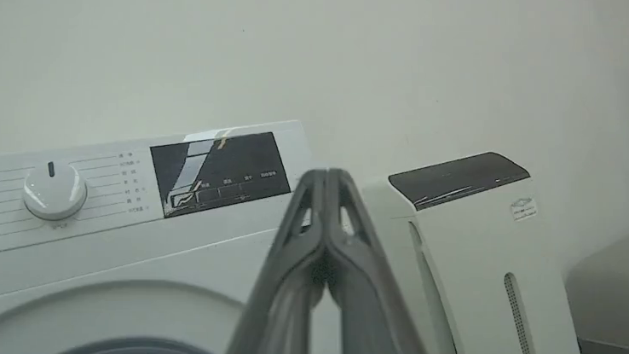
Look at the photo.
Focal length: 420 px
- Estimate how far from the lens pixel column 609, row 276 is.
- 1160 mm.
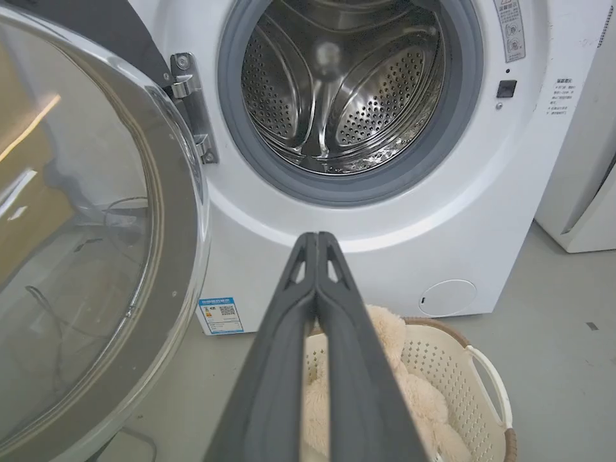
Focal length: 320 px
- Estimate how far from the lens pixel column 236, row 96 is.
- 399 mm.
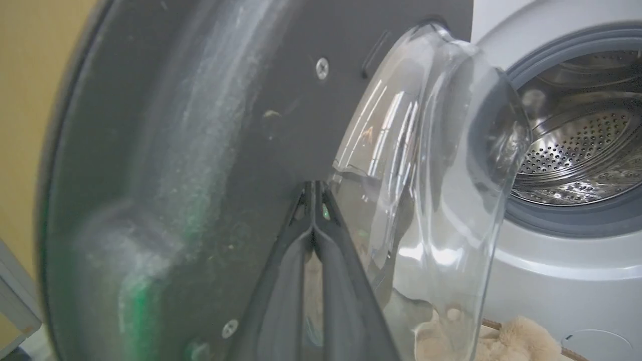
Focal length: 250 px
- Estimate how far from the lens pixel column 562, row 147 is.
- 641 mm.
